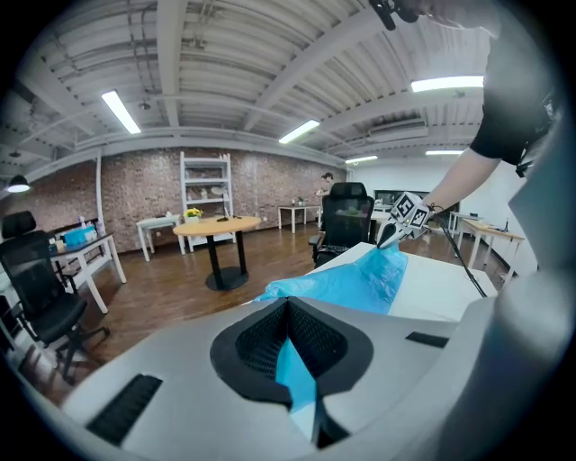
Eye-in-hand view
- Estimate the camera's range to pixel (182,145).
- Depth: 2.44 meters.
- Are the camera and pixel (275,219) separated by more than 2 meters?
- yes
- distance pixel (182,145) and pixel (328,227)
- Best guess: 3.57 meters.
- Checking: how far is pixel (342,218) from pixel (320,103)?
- It's about 2.62 meters.
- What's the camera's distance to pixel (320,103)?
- Maybe 2.17 meters.
